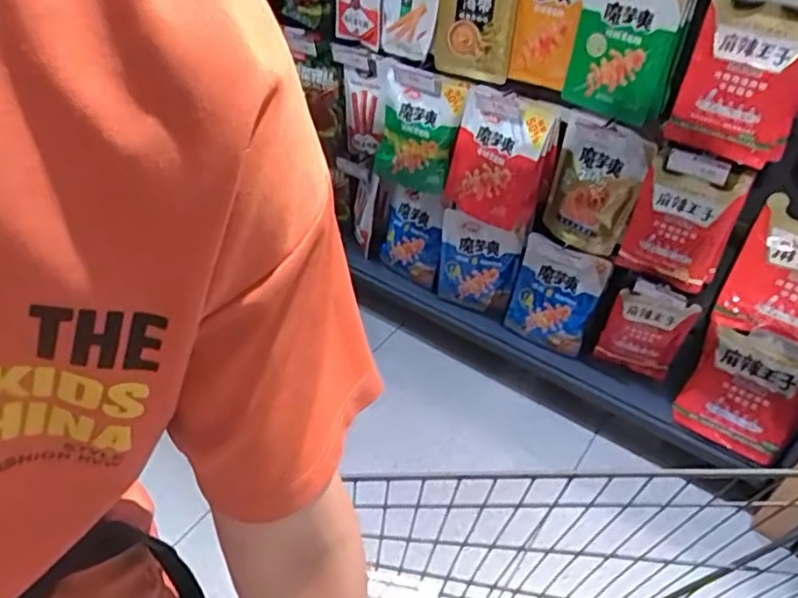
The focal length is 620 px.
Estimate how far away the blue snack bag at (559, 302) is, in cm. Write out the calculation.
Endpoints: (571, 249), (534, 342)
Physical size: about 22.9 cm
Size in pixels = sqrt((571 - 534)^2 + (342 - 249)^2) = 100 px
Distance = focal length * physical size / size in pixels = 620 * 22.9 / 100 = 142.0 cm
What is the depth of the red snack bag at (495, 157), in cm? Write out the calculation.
Endpoints: (521, 97), (485, 223)
Physical size: about 28.8 cm
Size in pixels = sqrt((521 - 485)^2 + (223 - 97)^2) = 131 px
Distance = focal length * physical size / size in pixels = 620 * 28.8 / 131 = 136.3 cm
